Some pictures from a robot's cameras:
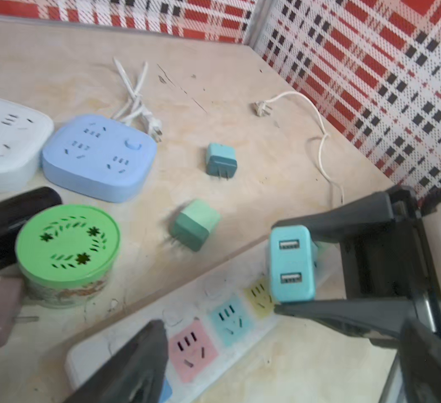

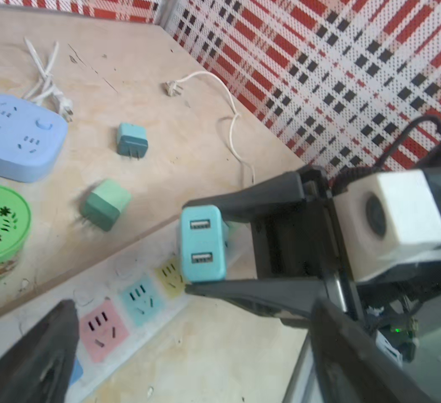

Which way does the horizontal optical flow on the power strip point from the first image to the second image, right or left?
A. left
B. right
A.
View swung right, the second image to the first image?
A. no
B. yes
A.
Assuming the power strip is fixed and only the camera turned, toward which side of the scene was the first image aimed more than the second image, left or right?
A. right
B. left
B.
